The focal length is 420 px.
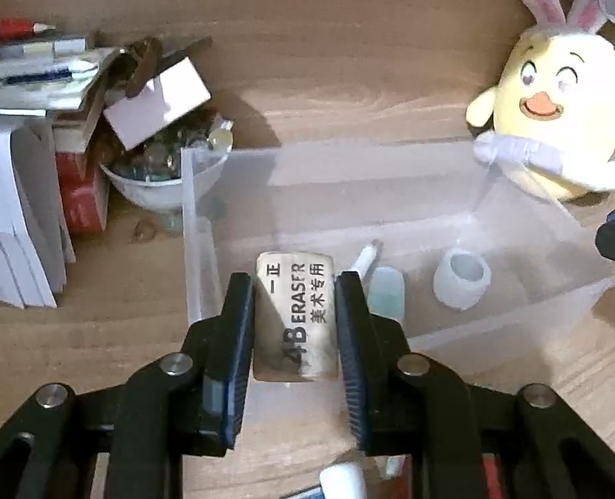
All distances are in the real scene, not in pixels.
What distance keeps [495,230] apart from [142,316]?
0.943ft

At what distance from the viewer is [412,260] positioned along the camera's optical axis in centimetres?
31.9

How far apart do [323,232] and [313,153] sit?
7.5cm

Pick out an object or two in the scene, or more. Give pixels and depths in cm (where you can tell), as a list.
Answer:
- small white cup [460,278]: 27.0 cm
- white stick [365,258]: 29.6 cm
- yellow chick plush [562,109]: 31.7 cm
- clear plastic bin [521,319]

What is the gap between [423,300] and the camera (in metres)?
0.291

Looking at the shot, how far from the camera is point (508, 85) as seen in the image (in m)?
0.369

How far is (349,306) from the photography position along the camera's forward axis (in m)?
0.104

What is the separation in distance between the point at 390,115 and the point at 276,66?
139 millimetres

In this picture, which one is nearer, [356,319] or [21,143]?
[356,319]

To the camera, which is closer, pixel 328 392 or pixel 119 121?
pixel 328 392

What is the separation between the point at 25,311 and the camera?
0.237 m

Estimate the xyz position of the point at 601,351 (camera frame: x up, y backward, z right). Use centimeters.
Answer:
(-9.1, -26.2, 22.9)

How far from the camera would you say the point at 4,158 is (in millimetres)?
163

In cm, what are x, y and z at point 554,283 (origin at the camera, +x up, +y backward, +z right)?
(-3.2, -27.5, 18.5)

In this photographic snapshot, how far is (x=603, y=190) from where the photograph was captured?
0.311 meters

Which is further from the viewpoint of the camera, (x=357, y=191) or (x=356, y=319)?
(x=357, y=191)

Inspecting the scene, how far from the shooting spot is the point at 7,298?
0.231 meters

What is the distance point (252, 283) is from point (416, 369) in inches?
2.14
